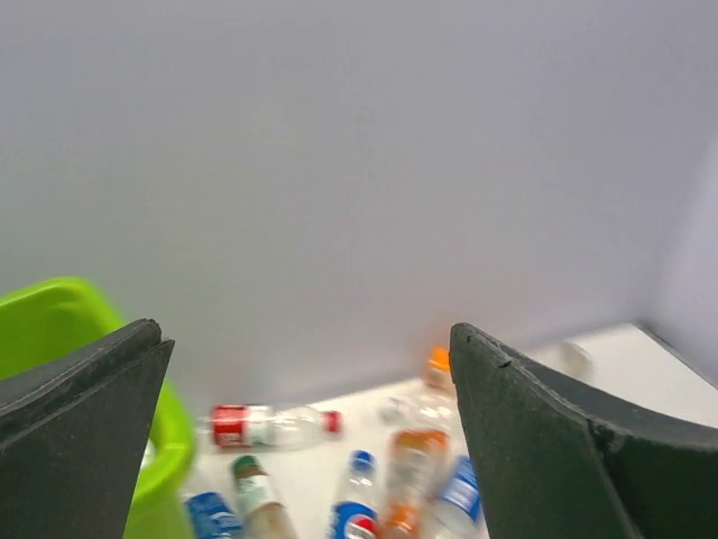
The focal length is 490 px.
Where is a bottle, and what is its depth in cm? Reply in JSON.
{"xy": [353, 513], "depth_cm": 59.6}
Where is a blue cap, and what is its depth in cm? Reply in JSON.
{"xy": [360, 459], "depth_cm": 68.4}
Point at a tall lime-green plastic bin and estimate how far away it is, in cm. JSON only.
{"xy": [7, 336], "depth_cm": 46.9}
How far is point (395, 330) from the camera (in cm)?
79.1
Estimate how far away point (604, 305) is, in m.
0.886
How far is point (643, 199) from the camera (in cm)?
77.4
